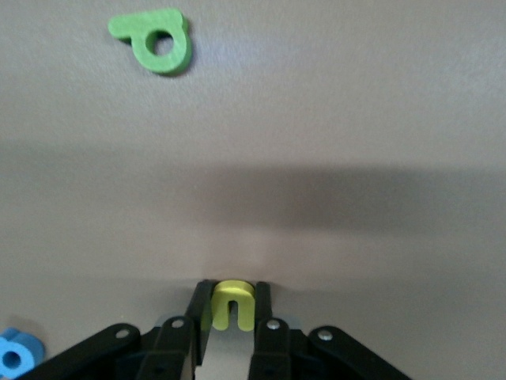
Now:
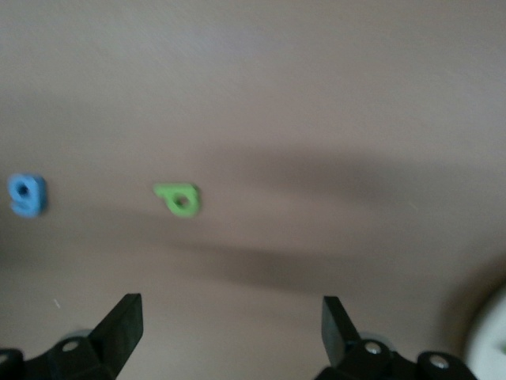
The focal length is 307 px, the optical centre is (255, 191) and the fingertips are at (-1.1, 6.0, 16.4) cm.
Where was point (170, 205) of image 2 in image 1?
[138, 51]
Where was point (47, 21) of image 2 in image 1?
out of view
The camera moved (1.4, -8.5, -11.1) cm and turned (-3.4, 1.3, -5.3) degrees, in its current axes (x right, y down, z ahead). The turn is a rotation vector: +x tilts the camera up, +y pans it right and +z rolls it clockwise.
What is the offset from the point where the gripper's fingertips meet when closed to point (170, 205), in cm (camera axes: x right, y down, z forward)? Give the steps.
Same point in image 1: (138, 51)
Lens distortion: small
With the camera's turn undone = (138, 51) rotated by (3.4, -1.3, 5.3) degrees = (141, 16)
Parallax in y = 16 - 205 = -189 px
Pixels from centre = 16 - 191 = -175 px
Depth = (focal length · move down - pixels from centre · move ahead) / parallax = (307 · (-8.5) - (-175) · (-11.1)) / (-189) = (-2609.5 - 1942.5) / (-189) = -4552 / (-189) = 24.1 cm
Right of the camera = (x - centre x) · depth / focal length = (170 - 255) · 24.1 / 307 = -6.7 cm
Down from the camera = (y - centre y) · depth / focal length = (205 - 191) · 24.1 / 307 = 1.1 cm
From the fingertips = (right, down, depth) - fingertips = (-6.7, 1.1, 24.1) - (-1.1, 6.0, 16.4) = (-5.6, -4.9, 7.7) cm
Between the fingers? no
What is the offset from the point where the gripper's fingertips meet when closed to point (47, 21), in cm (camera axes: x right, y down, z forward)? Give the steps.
Same point in image 1: out of view, so can't triangulate
Depth by eye ≈ 21.5 cm
Right of the camera ≈ -14.7 cm
Down from the camera ≈ -12.0 cm
From the fingertips = (right, down, depth) - fingertips = (-14.7, -12.0, 21.5) - (-1.1, 6.0, 16.4) = (-13.6, -18.0, 5.1) cm
Between the fingers? no
